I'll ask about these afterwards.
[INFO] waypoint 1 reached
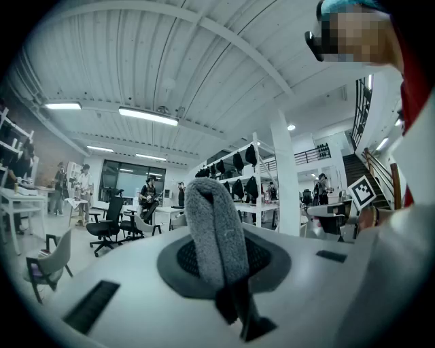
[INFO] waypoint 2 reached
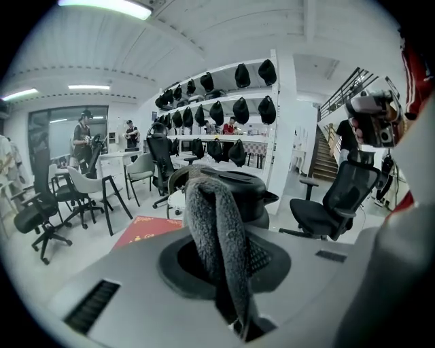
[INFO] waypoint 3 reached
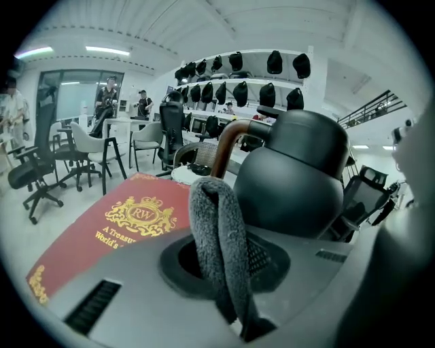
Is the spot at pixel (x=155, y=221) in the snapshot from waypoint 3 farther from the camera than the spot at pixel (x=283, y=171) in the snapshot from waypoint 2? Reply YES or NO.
NO

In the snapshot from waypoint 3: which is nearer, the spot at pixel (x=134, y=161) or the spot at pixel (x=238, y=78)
the spot at pixel (x=238, y=78)

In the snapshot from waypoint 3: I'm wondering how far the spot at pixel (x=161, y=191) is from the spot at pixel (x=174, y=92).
around 118 centimetres

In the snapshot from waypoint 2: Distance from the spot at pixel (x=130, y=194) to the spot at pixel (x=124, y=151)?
around 95 centimetres

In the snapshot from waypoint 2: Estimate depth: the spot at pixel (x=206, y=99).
around 123 centimetres

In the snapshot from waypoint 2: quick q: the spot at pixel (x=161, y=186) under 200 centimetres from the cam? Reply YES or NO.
YES

